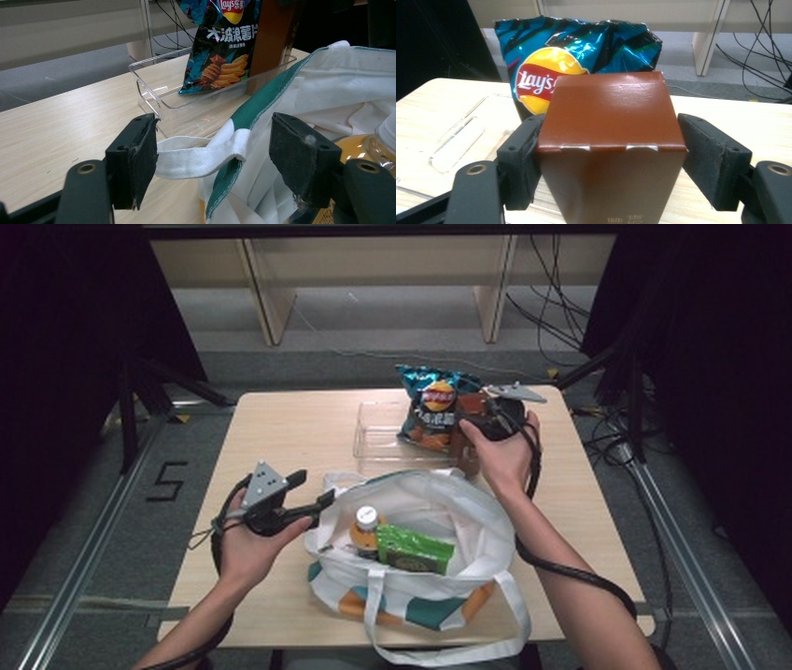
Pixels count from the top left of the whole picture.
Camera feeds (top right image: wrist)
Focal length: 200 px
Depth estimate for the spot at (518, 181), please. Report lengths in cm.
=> 6.7 centimeters.
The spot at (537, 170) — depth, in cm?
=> 7.7 centimeters.
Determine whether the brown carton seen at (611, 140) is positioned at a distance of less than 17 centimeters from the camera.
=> Yes.
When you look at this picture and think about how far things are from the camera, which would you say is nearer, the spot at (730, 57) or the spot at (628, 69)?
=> The spot at (628, 69).
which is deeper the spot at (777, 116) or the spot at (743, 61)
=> The spot at (743, 61).
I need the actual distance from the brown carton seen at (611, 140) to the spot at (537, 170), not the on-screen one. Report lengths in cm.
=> 3.1 centimeters.
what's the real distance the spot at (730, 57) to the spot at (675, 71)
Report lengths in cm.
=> 47.1 centimeters.
